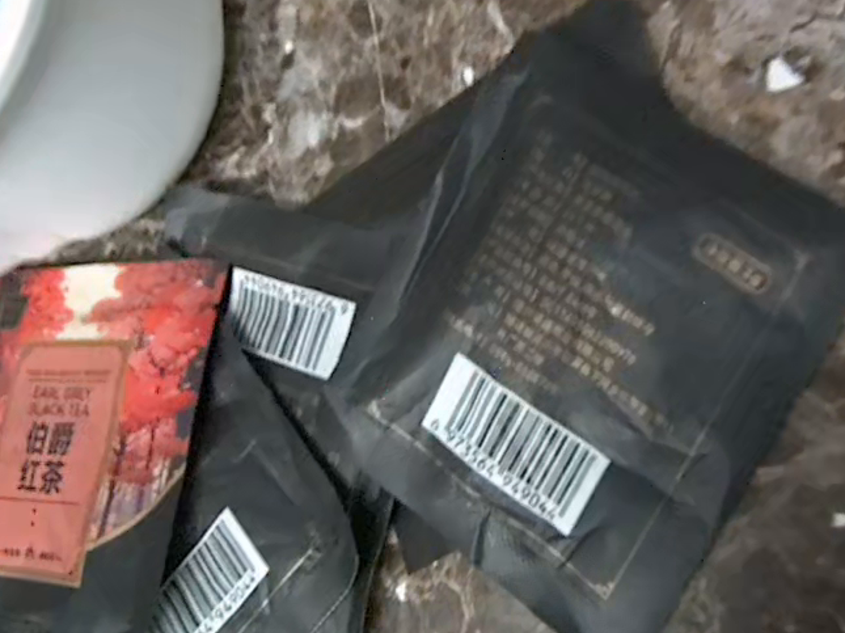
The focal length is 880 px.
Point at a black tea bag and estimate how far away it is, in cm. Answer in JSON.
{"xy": [609, 306], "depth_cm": 16.6}
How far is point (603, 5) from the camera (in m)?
0.185
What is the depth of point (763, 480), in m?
0.158
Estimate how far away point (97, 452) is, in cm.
19.4
